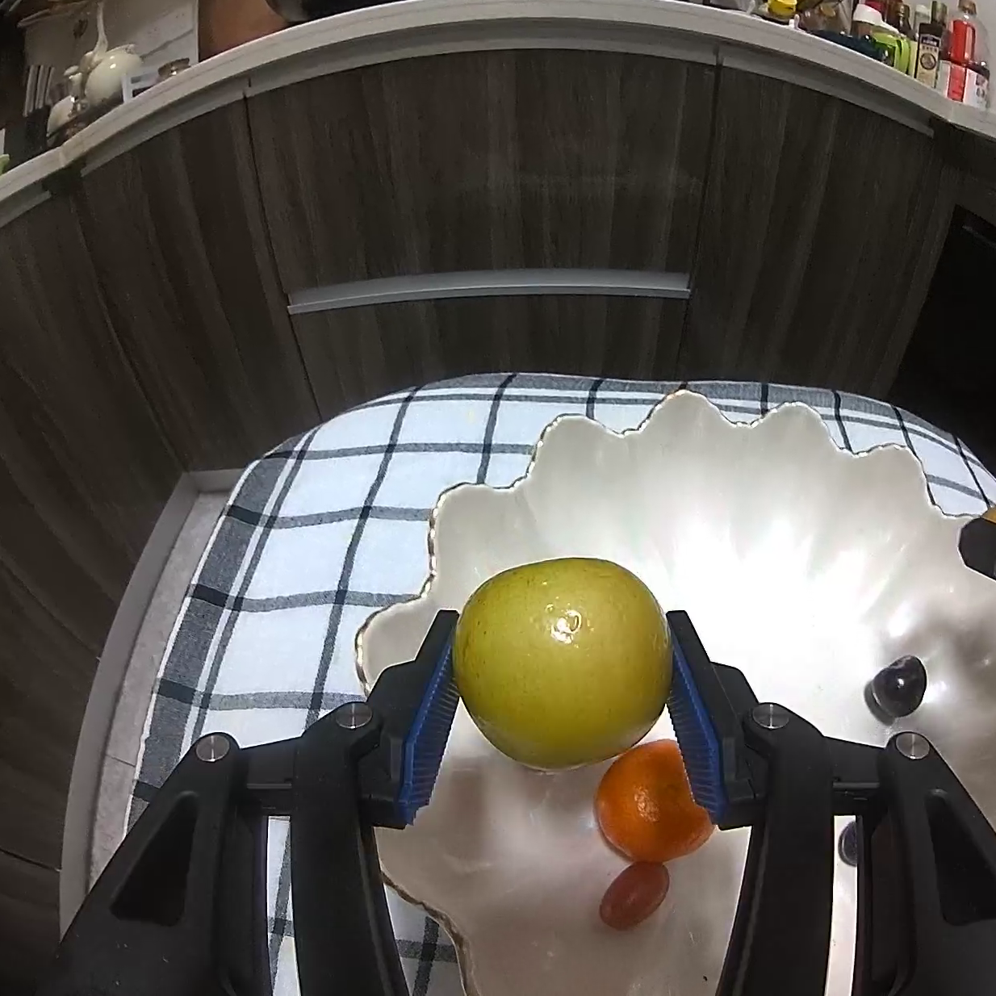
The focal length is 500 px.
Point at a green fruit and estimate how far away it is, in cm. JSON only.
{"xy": [559, 644], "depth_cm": 8.5}
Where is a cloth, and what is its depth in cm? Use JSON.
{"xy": [322, 531], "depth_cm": 25.0}
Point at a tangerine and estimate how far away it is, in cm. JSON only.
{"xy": [649, 815], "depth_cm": 13.1}
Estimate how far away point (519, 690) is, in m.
0.083
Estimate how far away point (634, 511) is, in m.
0.230
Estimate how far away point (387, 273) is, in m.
0.605
